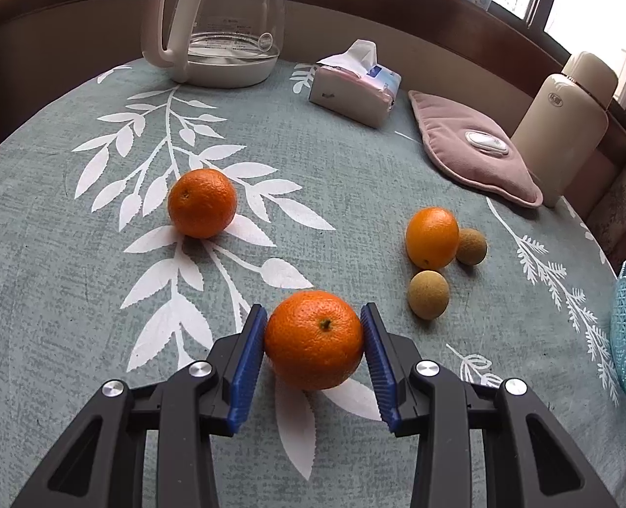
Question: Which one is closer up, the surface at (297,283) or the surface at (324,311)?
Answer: Of the surface at (297,283) and the surface at (324,311), nearest the camera position is the surface at (324,311).

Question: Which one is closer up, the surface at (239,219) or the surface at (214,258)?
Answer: Of the surface at (239,219) and the surface at (214,258), nearest the camera position is the surface at (214,258).

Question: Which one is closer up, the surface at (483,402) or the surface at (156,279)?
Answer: Of the surface at (483,402) and the surface at (156,279), nearest the camera position is the surface at (483,402).

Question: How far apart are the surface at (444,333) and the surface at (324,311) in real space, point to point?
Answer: The 3D distance between the surface at (444,333) and the surface at (324,311) comes to 0.099 m.

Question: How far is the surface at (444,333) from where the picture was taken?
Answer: The surface at (444,333) is at a depth of 0.166 m.

